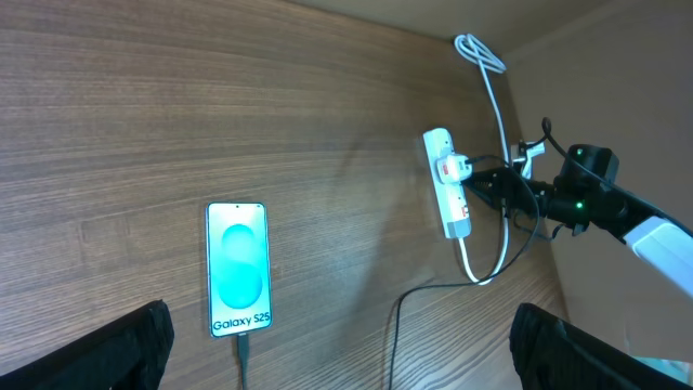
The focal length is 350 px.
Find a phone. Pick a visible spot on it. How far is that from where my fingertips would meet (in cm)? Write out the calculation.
Where the fingertips would meet: pixel (343, 320), depth ≈ 9.5 cm
Phone: pixel (239, 286), depth ≈ 39.1 cm
Forward = object depth - fingertip depth = 39.1 - 9.5 = 29.6 cm
Right of the fingertips ≈ -11.9 cm
Down from the fingertips ≈ 6.7 cm
Straight-line distance = √(forward² + right² + down²) = √(29.6² + (-11.9)² + 6.7²) = 32.6 cm
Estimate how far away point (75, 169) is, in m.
0.325
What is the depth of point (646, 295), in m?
0.759
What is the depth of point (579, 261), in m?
0.854
